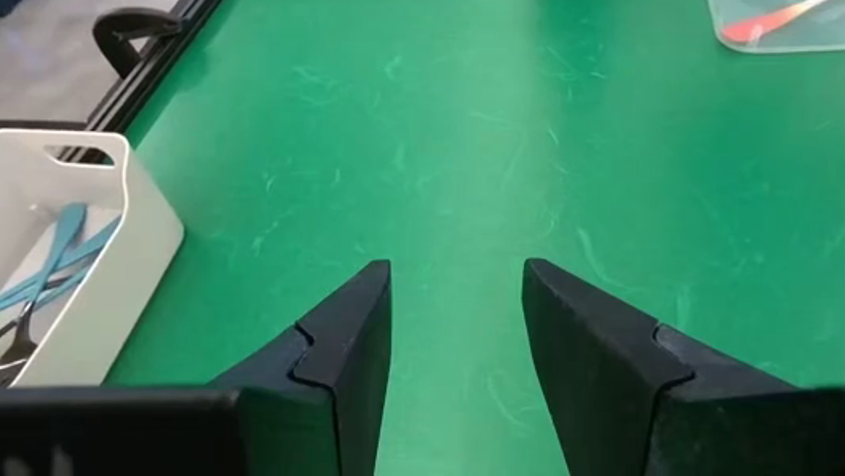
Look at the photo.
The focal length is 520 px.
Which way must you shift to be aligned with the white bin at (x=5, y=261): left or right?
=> left
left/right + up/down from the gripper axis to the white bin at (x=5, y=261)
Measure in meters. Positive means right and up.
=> [-0.304, -0.117]
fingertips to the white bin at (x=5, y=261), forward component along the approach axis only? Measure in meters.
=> 0.233
